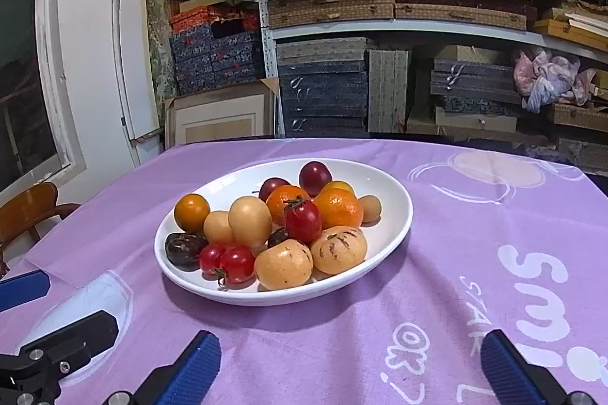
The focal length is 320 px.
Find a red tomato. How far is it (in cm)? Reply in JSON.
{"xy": [304, 223], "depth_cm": 23.9}
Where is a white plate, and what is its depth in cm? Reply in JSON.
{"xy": [379, 235], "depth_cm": 29.9}
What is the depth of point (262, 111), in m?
1.255
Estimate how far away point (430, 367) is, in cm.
19.1
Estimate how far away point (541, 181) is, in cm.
42.3
